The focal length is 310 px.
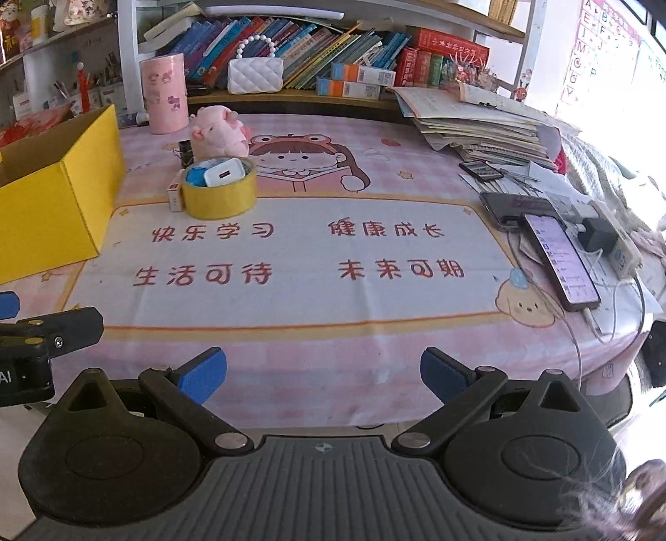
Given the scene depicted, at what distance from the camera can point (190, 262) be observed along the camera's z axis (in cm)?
28.4

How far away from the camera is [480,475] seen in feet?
0.14

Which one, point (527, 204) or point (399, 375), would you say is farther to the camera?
point (527, 204)

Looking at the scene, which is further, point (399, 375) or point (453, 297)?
point (453, 297)

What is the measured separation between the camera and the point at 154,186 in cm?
37.7

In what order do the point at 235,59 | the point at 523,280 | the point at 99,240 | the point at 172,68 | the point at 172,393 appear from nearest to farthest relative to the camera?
the point at 172,393 → the point at 99,240 → the point at 523,280 → the point at 172,68 → the point at 235,59

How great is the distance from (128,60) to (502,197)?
80.0cm

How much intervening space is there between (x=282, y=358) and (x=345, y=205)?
21.6cm

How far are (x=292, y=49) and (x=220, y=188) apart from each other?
1.687ft

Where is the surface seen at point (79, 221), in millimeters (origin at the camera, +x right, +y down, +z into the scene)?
(-243, -56, 237)

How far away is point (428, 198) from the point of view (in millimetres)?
411

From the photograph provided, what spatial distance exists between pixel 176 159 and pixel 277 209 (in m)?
0.23

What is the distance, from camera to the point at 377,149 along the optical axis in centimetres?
51.6

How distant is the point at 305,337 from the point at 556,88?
132.0 centimetres

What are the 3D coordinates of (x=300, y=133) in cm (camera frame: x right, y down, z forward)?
(-4.1, -26.9, 54.0)

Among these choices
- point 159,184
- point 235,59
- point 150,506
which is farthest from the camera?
point 235,59

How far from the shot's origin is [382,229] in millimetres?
347

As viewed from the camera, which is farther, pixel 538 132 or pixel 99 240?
pixel 538 132

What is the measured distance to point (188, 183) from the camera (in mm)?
311

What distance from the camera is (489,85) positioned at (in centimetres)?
61.3

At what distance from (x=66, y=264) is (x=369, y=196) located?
384mm

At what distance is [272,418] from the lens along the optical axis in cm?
19.4

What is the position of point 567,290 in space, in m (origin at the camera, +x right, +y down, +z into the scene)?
(0.296, 0.016, 0.289)
